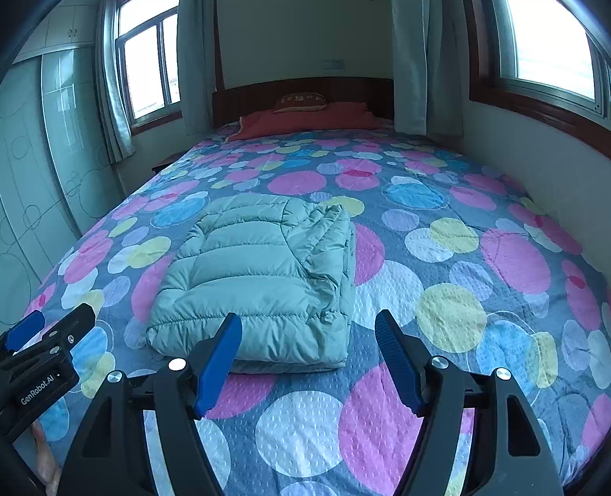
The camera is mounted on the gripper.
Q1. Could you estimate how far the spot at (496, 291) is from the camera?
A. 97.1 cm
B. 50.3 cm
C. 26.1 cm
A1. C

Q2. Distance of the spot at (471, 147) from the lens?
A. 78.0 cm
B. 120.4 cm
A2. A

Q3. Where along the depth axis is the spot at (374, 187), counting from the camera?
A. 55.9 cm
B. 33.4 cm
A3. A

Q4. Distance of the spot at (428, 234) relative to the spot at (496, 291)?
A. 16.3 cm
B. 33.1 cm
A4. A

